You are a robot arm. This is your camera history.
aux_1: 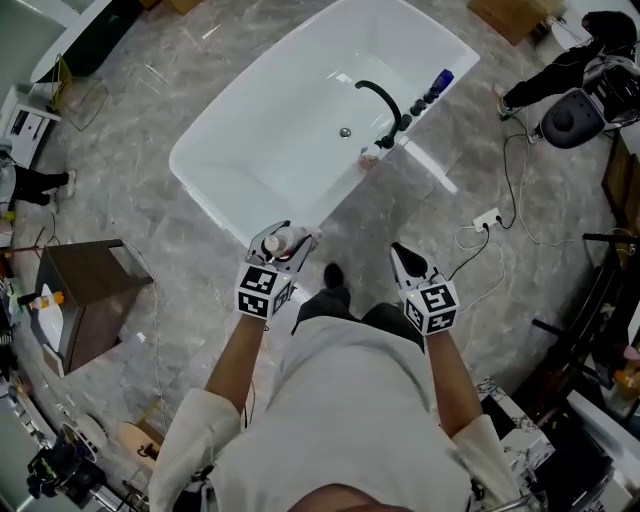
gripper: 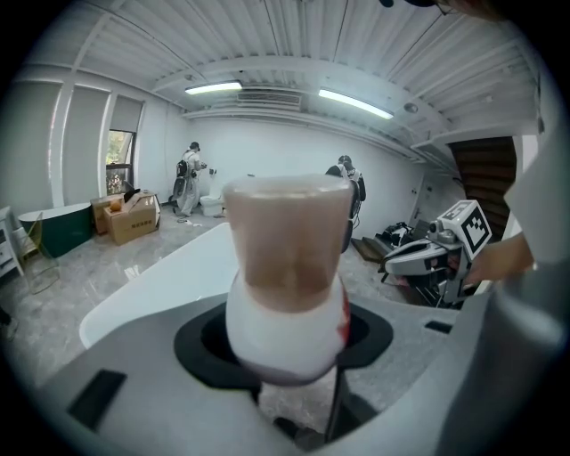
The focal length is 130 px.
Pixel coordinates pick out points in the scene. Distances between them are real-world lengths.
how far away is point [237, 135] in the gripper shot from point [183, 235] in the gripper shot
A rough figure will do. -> 2.9 m
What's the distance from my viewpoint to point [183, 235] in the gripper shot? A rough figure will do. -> 2.0 m
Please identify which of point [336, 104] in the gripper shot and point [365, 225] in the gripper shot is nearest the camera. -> Point [336, 104] in the gripper shot
